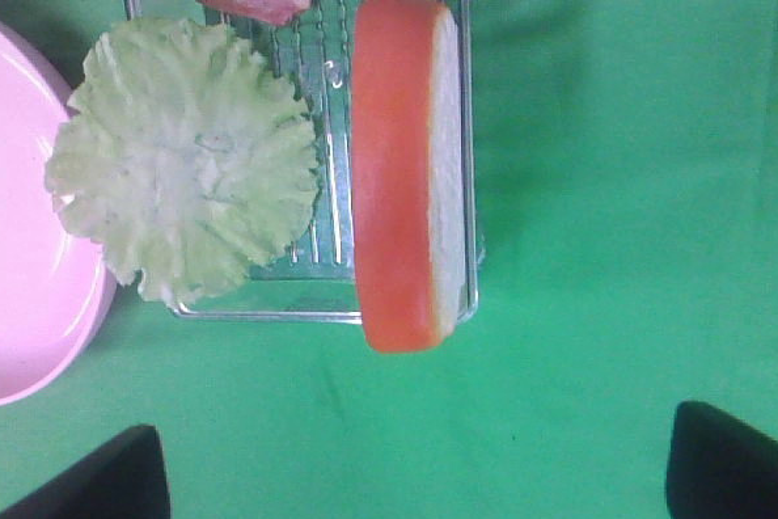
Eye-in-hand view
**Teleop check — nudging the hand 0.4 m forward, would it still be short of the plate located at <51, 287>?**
no

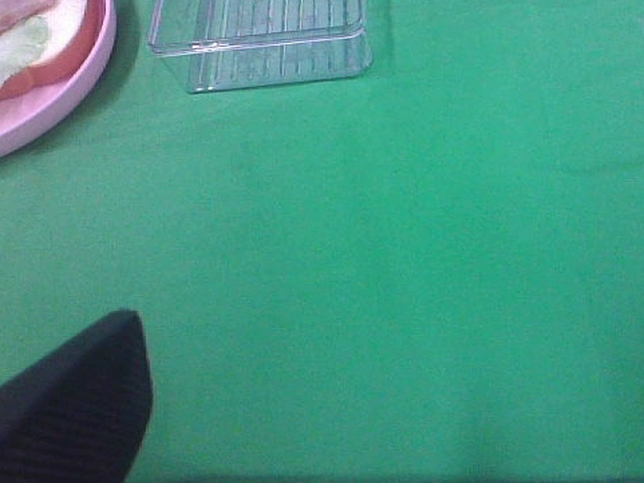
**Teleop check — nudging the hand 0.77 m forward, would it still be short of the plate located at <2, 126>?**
no

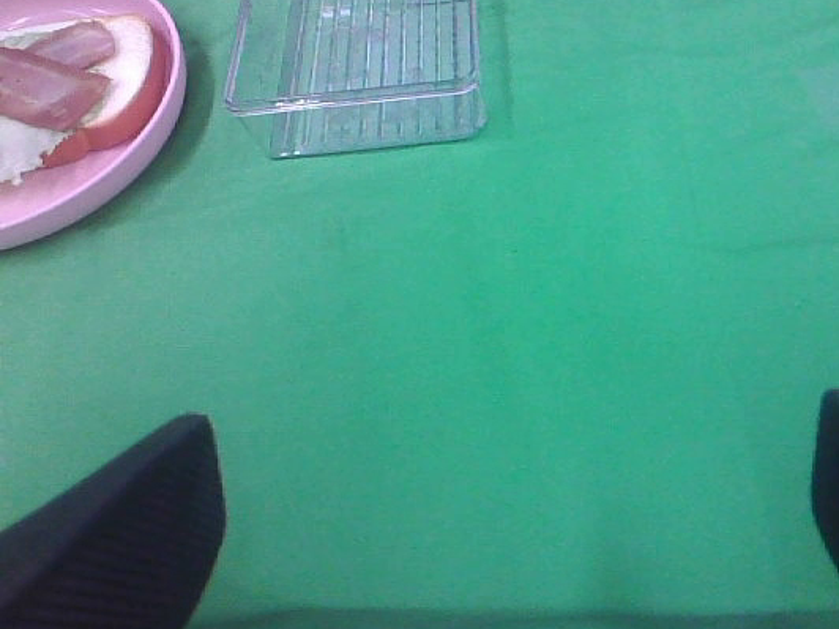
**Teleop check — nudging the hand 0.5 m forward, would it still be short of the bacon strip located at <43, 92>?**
no

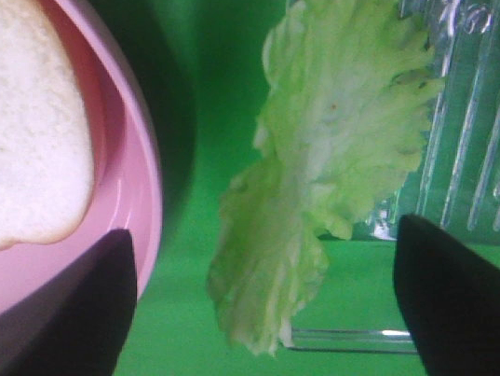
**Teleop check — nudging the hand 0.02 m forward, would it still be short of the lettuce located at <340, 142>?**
yes

